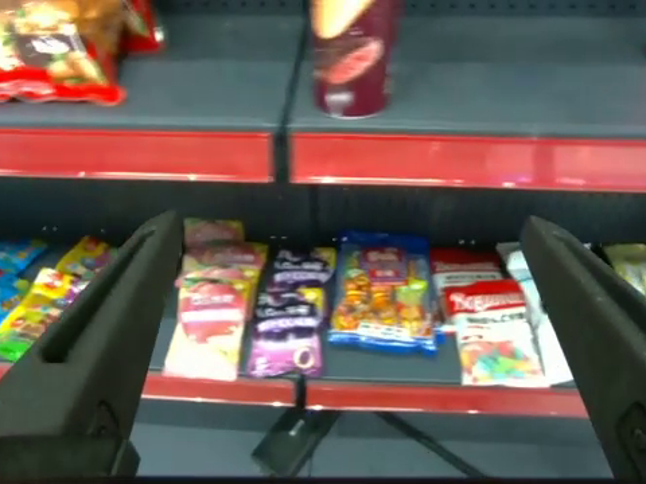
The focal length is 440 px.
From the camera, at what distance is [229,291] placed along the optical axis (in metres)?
0.70

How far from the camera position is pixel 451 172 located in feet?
1.15

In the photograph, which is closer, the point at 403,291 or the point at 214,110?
the point at 214,110

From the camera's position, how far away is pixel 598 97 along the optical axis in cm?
39.0

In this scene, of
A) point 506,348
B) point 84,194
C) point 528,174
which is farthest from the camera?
point 84,194

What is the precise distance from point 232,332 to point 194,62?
1.265 ft

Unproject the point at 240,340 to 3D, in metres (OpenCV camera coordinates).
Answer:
(-0.125, 0.150, 0.662)

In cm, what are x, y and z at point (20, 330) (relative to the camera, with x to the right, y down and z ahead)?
(-48.3, 14.1, 69.8)

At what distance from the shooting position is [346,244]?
30.41 inches

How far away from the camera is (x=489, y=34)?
0.51m

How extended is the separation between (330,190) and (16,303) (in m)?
0.57

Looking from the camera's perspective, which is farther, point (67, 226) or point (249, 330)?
point (67, 226)

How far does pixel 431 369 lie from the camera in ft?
2.10

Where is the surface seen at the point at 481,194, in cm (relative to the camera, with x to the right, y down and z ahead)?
(26.6, -7.9, 74.4)

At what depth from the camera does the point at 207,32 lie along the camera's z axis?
0.52 m

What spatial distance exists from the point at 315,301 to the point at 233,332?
0.449ft

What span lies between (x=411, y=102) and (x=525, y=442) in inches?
34.02

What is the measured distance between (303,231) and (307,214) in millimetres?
41

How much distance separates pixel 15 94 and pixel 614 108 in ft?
1.72

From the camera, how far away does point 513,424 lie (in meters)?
0.96

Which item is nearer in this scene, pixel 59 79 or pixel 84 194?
pixel 59 79

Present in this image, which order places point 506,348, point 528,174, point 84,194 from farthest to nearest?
1. point 84,194
2. point 506,348
3. point 528,174

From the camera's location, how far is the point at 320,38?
1.091 feet
